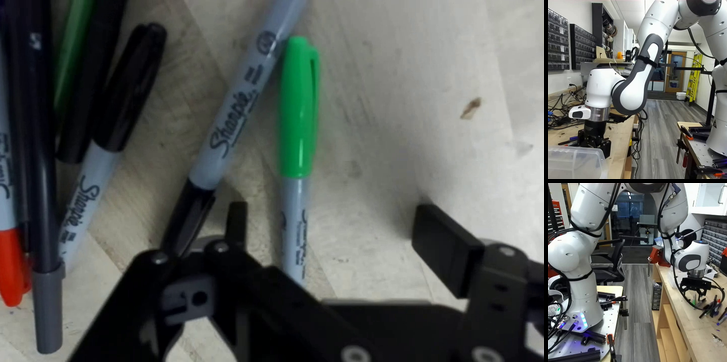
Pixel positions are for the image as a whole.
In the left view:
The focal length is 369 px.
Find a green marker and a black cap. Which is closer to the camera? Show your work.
Green marker: at (298, 110), depth ~ 13.0 cm
Black cap: at (191, 216), depth ~ 15.4 cm
Comparison: 13.0 < 15.4
Answer: green marker
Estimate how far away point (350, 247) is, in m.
0.171
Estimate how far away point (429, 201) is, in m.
0.158
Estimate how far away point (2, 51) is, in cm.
12.6
